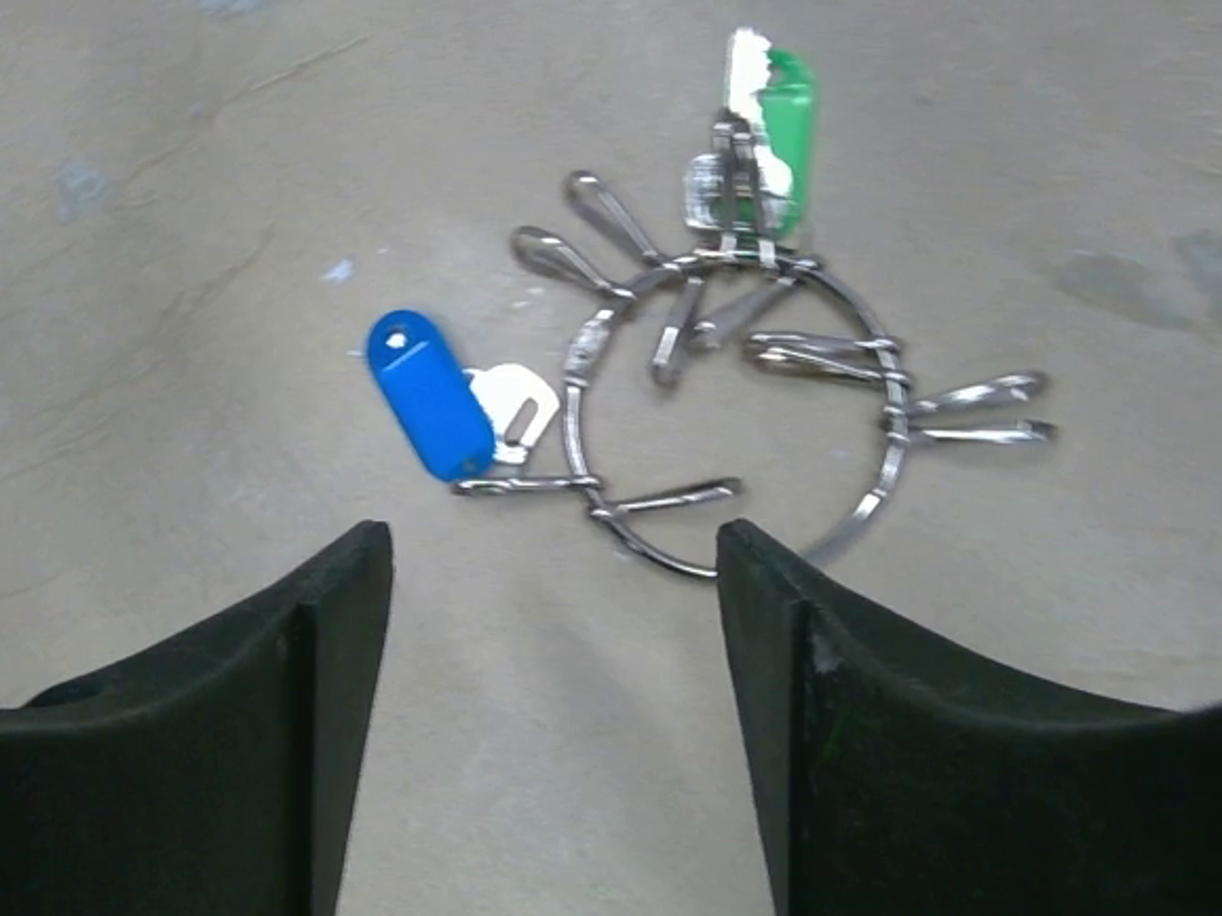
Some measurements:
Query: Width across the blue key, please.
A) 1 cm
B) 2 cm
C) 4 cm
Result: B
Query: What's the real length of the blue key, longest dimension?
A) 8 cm
B) 5 cm
Result: B
Query: From the camera, how far is the blue key?
A) 22 cm
B) 13 cm
Result: A
